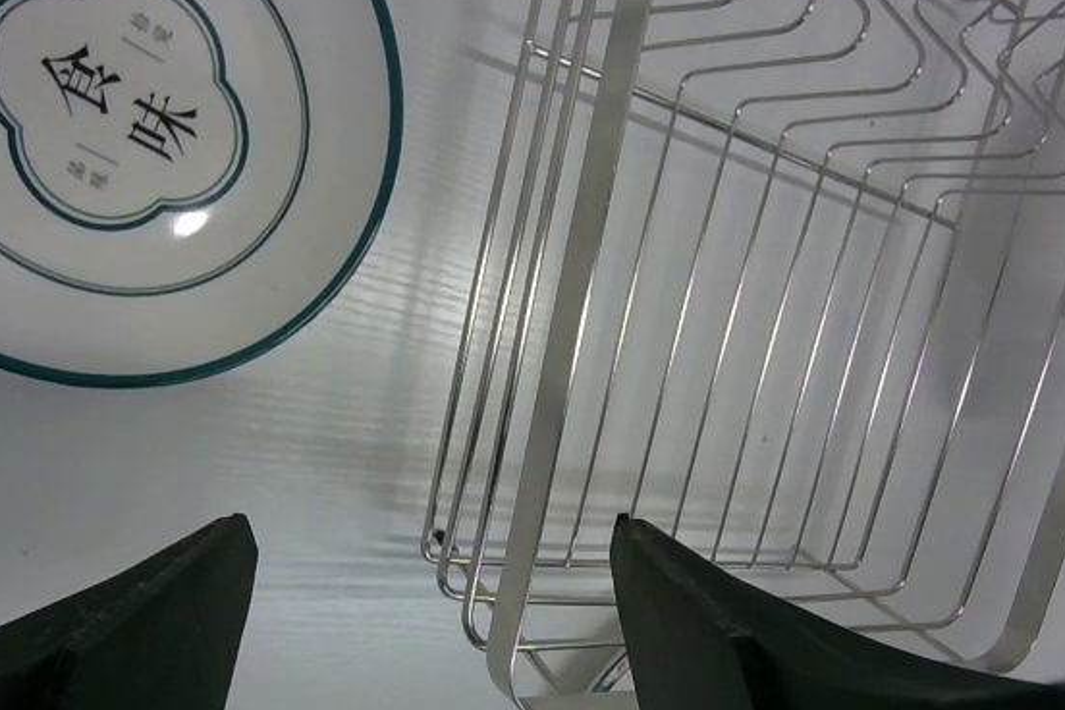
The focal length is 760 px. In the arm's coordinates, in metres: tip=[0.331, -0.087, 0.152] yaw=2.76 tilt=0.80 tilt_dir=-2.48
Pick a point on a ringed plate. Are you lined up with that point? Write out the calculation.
Ringed plate: at (128, 147)
Spot straight below the gripper: (257, 418)
Error right in the image: about -0.036 m
Error up in the image: about 0.091 m
Image right, in the arm's axes = (cos(yaw), sin(yaw)) = (cos(2.76), sin(2.76)) = (-0.928, 0.372)
Image up, in the arm's axes = (-sin(yaw), cos(yaw)) = (-0.372, -0.928)
Move = error right * image right + error up * image up = -0.036 * (-0.928, 0.372) + 0.091 * (-0.372, -0.928) = (0.000, -0.098) m
New position = tip + move = (0.331, -0.087) + (0.000, -0.098) = (0.331, -0.185) m
Length of the move = sqrt(0.000^2 + (-0.098)^2) = 0.098 m
Lined up (within 0.02 m)? 0.098 >= 0.02, so no
